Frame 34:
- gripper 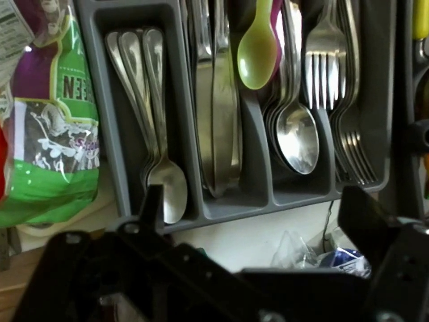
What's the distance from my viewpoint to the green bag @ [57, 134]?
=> 195 millimetres
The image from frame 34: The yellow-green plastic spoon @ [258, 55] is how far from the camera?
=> 283 millimetres
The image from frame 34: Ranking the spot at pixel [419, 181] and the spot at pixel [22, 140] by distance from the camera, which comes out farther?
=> the spot at pixel [419, 181]
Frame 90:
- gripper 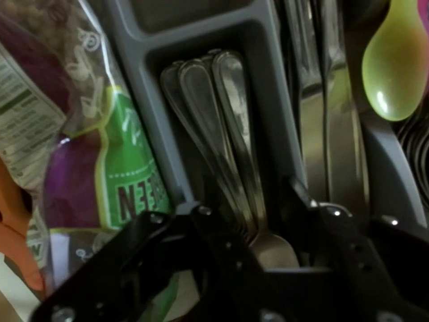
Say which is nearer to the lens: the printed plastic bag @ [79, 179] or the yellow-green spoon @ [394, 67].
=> the printed plastic bag
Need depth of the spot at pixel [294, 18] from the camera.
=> 173 millimetres
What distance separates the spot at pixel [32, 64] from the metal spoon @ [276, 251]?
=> 165 millimetres
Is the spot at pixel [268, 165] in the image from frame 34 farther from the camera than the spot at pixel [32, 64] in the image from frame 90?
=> yes
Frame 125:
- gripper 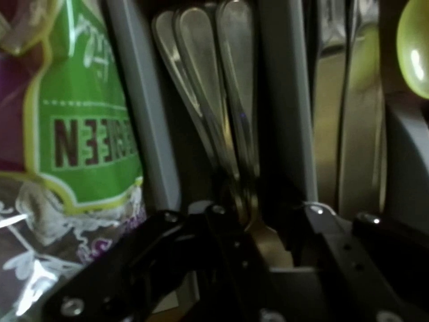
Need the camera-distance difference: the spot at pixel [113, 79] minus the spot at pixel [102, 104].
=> 20 millimetres
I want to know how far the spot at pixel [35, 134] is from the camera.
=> 83 millimetres
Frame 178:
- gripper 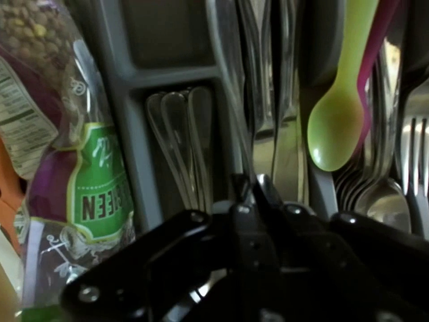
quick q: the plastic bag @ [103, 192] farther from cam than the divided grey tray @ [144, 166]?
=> no
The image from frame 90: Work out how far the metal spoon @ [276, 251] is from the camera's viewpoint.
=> 205 millimetres
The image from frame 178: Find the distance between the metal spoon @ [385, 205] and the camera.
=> 237 millimetres
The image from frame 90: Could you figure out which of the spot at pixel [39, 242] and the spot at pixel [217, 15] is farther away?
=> the spot at pixel [217, 15]
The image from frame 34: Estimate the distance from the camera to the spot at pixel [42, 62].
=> 193 millimetres
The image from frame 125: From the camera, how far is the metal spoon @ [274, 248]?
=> 171 millimetres
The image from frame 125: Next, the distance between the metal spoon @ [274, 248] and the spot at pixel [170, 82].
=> 100 millimetres
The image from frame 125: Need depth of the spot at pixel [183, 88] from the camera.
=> 163 millimetres
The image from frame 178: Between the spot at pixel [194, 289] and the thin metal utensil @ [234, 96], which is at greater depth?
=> the thin metal utensil @ [234, 96]
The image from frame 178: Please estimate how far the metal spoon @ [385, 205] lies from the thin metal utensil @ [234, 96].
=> 131 millimetres
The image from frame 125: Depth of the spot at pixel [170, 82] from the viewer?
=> 165 millimetres
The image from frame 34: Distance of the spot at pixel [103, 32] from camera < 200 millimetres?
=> no
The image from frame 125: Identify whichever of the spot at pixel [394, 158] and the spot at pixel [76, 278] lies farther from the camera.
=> the spot at pixel [394, 158]
